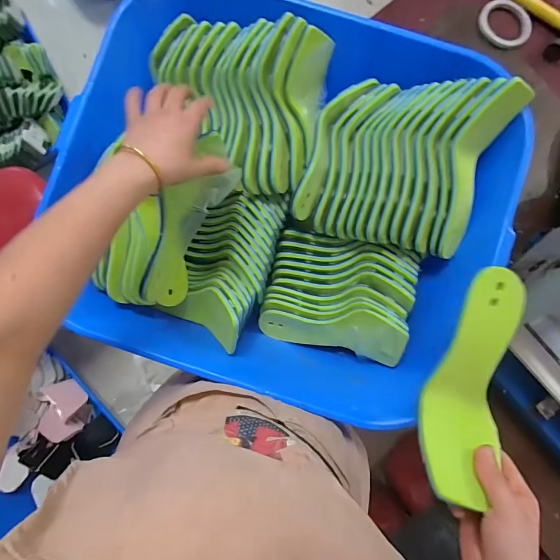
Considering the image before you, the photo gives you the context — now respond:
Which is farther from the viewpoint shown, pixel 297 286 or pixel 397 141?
pixel 297 286

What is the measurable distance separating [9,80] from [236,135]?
956mm

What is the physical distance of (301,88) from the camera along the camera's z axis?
0.532m

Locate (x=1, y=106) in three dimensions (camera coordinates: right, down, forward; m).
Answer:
(-0.808, -0.502, 1.062)

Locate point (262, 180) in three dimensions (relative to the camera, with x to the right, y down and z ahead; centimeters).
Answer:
(-2.4, -14.2, 52.7)

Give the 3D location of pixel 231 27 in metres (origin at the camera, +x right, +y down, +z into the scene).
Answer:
(-0.067, -0.349, 0.517)

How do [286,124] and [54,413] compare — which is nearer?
[286,124]

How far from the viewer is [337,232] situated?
55.9 cm

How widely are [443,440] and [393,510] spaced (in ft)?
2.556

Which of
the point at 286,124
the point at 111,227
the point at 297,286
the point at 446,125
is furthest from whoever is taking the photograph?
the point at 297,286

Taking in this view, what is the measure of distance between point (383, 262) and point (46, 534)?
19.65 inches

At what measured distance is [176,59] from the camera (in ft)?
1.736

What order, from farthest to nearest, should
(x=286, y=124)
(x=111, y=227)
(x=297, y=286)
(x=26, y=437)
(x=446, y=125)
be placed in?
(x=26, y=437)
(x=297, y=286)
(x=286, y=124)
(x=446, y=125)
(x=111, y=227)

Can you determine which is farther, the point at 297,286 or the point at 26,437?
the point at 26,437

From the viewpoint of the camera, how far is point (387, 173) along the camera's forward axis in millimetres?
520

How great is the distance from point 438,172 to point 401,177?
4.6cm

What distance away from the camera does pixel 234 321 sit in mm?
463

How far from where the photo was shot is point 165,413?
409 mm

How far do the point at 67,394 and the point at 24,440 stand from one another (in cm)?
19.4

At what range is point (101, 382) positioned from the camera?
1209 mm

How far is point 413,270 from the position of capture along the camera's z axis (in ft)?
1.766

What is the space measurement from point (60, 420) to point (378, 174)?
121.9 centimetres

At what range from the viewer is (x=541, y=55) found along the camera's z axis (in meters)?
0.680
